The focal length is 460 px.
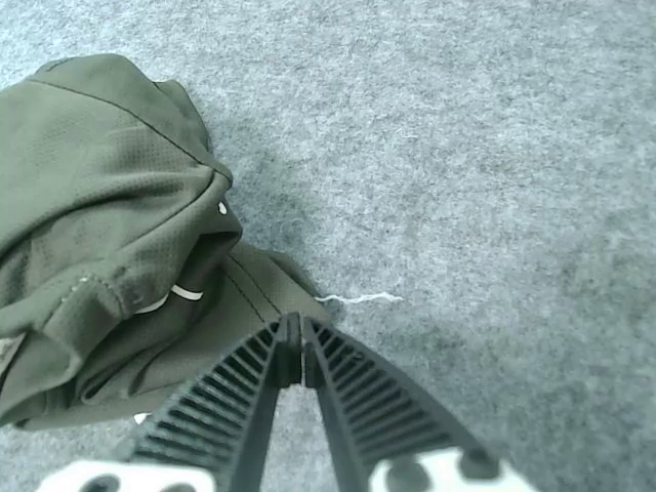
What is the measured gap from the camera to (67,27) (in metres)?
0.296

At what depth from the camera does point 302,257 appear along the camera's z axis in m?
0.194

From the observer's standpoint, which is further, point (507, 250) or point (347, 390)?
point (507, 250)

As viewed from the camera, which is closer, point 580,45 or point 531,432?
point 531,432

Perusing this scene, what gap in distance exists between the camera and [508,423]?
0.155m

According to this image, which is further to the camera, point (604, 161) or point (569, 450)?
point (604, 161)

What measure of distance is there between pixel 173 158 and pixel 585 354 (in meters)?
0.153

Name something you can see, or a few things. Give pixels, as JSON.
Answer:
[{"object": "short white thread", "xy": [358, 299]}, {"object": "dark olive mesh shirt", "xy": [97, 194]}]

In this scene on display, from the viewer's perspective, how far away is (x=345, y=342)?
4.56 inches

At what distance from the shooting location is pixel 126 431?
0.583ft

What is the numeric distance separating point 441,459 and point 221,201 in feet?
0.351

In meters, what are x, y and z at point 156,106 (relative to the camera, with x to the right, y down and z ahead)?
(-0.057, -0.047, 0.155)

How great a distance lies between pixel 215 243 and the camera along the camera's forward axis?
0.158 meters

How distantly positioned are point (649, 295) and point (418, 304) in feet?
0.264

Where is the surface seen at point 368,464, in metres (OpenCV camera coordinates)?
(0.007, 0.037, 0.079)

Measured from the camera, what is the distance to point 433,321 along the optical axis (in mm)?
174

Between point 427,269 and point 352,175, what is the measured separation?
5.5cm

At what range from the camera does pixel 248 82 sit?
24.5 cm
